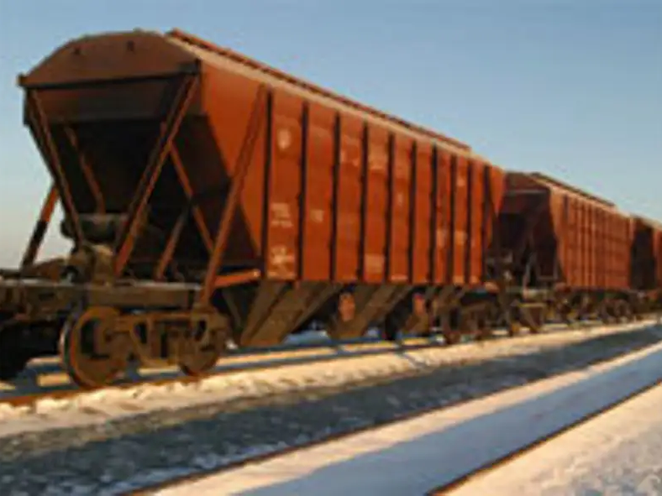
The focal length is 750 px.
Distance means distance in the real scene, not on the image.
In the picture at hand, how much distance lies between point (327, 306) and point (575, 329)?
15.2m

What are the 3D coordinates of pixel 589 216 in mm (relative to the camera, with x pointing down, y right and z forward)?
(-1061, 8588, 24938)

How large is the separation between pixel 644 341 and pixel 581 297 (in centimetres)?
412

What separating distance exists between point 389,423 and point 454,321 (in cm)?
981

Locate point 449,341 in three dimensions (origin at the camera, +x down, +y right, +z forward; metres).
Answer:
(2.12, 2.69, 17.09)

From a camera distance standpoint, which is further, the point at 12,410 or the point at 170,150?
the point at 170,150

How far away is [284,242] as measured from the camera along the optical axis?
37.2ft

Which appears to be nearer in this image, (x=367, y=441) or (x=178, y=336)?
(x=367, y=441)

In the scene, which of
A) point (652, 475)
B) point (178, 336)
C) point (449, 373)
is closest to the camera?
point (652, 475)

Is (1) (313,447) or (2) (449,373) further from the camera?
(2) (449,373)

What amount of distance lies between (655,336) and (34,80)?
21039mm

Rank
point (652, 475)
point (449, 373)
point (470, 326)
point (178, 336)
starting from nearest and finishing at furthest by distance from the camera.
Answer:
point (652, 475) → point (178, 336) → point (449, 373) → point (470, 326)

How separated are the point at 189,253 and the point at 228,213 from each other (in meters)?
1.44

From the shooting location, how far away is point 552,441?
6773 millimetres

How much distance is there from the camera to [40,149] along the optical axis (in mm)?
10875

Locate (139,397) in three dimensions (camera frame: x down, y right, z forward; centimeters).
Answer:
(177, -227, 887)

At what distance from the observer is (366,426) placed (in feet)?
25.2

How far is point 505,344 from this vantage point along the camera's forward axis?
18281mm

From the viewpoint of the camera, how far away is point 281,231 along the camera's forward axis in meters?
11.3

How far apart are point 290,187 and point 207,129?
73.4 inches

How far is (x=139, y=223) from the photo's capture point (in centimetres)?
1045

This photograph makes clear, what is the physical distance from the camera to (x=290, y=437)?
286 inches

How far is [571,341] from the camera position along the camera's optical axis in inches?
796
